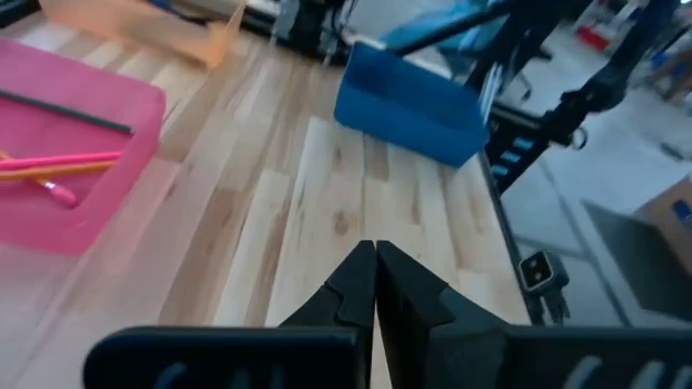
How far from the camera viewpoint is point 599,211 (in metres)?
2.446

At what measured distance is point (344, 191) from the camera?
0.468 m

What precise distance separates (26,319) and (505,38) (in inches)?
30.18

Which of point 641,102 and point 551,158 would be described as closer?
point 551,158

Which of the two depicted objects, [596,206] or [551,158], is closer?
[596,206]

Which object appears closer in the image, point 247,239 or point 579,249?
point 247,239

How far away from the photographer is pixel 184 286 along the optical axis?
31.6cm

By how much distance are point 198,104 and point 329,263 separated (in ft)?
0.953

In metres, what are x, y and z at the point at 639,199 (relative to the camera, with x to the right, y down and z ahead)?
(2.347, 0.012, 2.792)

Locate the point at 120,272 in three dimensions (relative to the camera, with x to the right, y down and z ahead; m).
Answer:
(-0.200, 0.066, 0.305)

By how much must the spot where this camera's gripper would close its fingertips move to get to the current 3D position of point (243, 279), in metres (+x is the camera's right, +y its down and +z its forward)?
(-0.112, 0.061, 0.232)

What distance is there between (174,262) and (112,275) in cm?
4.9

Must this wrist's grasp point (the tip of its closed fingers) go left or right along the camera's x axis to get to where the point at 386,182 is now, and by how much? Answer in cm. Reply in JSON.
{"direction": "right", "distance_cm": 4.5}

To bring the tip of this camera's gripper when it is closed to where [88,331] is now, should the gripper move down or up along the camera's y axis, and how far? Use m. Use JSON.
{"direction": "down", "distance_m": 0.085}

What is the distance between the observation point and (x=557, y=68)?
156.48 inches

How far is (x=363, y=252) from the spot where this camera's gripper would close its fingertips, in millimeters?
15

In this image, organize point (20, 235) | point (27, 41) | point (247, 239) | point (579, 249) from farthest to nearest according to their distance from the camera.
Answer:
point (579, 249) → point (27, 41) → point (247, 239) → point (20, 235)

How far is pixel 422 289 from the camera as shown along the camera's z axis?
2.90 inches

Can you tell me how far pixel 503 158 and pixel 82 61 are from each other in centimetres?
81.9

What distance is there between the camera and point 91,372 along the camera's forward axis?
36mm

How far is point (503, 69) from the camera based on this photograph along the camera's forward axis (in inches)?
27.14

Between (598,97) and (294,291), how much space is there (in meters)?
0.747

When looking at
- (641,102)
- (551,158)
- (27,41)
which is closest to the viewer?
(27,41)

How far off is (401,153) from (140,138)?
1.219 ft

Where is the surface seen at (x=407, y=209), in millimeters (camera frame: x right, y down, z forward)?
(82, 16, 489)

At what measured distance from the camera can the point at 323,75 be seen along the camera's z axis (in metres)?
0.653

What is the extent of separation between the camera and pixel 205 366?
0.036m
